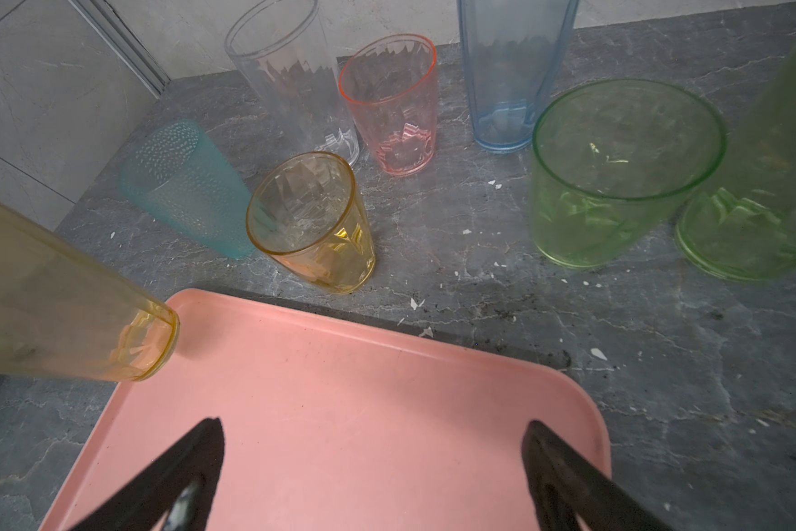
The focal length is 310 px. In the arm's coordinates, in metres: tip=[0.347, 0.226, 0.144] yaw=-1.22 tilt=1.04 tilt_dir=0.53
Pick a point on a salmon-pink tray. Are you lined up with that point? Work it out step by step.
Salmon-pink tray: at (374, 423)
Where the gripper would land if lowered straight down: (424, 446)
Gap right in the picture ≈ -0.034 m
Gap up in the picture ≈ 0.014 m
Picture right, in the arm's axes = (cos(yaw), sin(yaw)) = (cos(-1.22), sin(-1.22)) = (0.344, -0.939)
Picture up, in the arm's axes = (-sin(yaw), cos(yaw)) = (0.939, 0.344)
Move = gap right × picture right + gap up × picture up = -0.034 × (0.344, -0.939) + 0.014 × (0.939, 0.344) = (0.001, 0.037) m
Goal = tip + move = (0.347, 0.226) + (0.001, 0.037) = (0.348, 0.263) m
Length of the move = √(0.001² + 0.037²) = 0.037 m
Lined up (within 0.02 m)? 0.037 ≥ 0.02, so no
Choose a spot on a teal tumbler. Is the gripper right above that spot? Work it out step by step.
Teal tumbler: at (180, 181)
Where the gripper would land if lowered straight down: (424, 446)
Gap right in the picture ≈ -0.156 m
Gap up in the picture ≈ 0.165 m
Picture right, in the arm's axes = (cos(yaw), sin(yaw)) = (cos(-1.22), sin(-1.22)) = (0.344, -0.939)
Picture up, in the arm's axes = (-sin(yaw), cos(yaw)) = (0.939, 0.344)
Move = gap right × picture right + gap up × picture up = -0.156 × (0.344, -0.939) + 0.165 × (0.939, 0.344) = (0.101, 0.203) m
Goal = tip + move = (0.347, 0.226) + (0.101, 0.203) = (0.448, 0.429) m
Length of the move = √(0.101² + 0.203²) = 0.227 m
Lined up (within 0.02 m)? 0.227 ≥ 0.02, so no
